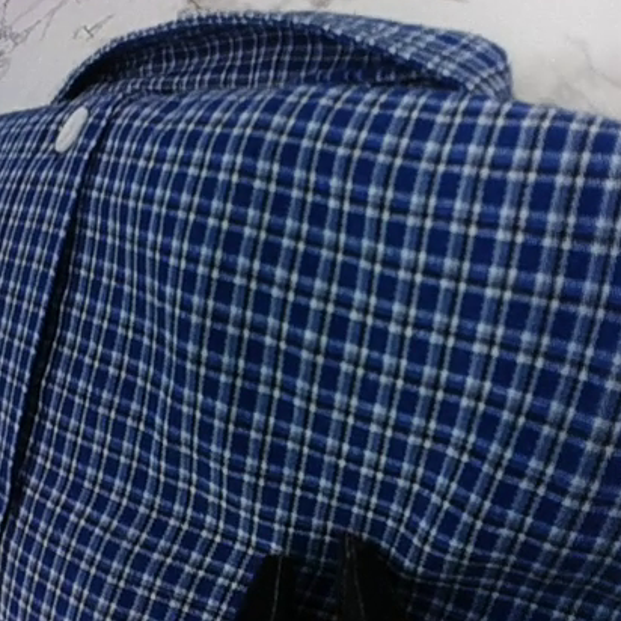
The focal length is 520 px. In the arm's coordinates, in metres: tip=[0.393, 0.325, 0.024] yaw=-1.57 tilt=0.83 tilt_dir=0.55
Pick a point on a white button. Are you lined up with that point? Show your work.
White button: at (76, 121)
Going straight down, the gripper lands at: (314, 575)
Offset right in the picture ≈ -0.062 m
Offset up in the picture ≈ 0.112 m
Picture right, in the arm's axes = (cos(yaw), sin(yaw)) = (cos(-1.57), sin(-1.57)) = (0.001, -1.000)
Picture up, in the arm's axes = (-sin(yaw), cos(yaw)) = (1.000, 0.001)
Move = offset right × picture right + offset up × picture up = -0.062 × (0.001, -1.000) + 0.112 × (1.000, 0.001) = (0.112, 0.062) m
New position = tip + move = (0.393, 0.325) + (0.112, 0.062) = (0.505, 0.387) m
Distance to move = √(0.112² + 0.062²) = 0.128 m
Lined up (within 0.02 m)? 0.128 ≥ 0.02, so no
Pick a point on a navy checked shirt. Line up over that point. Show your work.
Navy checked shirt: at (287, 290)
Going straight down, the gripper lands at: (314, 575)
Offset right in the picture ≈ 0.001 m
Offset up in the picture ≈ 0.056 m
Picture right, in the arm's axes = (cos(yaw), sin(yaw)) = (cos(-1.57), sin(-1.57)) = (0.001, -1.000)
Picture up, in the arm's axes = (-sin(yaw), cos(yaw)) = (1.000, 0.001)
Move = offset right × picture right + offset up × picture up = 0.001 × (0.001, -1.000) + 0.056 × (1.000, 0.001) = (0.056, -0.001) m
New position = tip + move = (0.393, 0.325) + (0.056, -0.001) = (0.449, 0.324) m
Distance to move = √(0.056² + (-0.001)²) = 0.056 m
Lined up to begin with (within 0.02 m)? 0.056 ≥ 0.02, so no
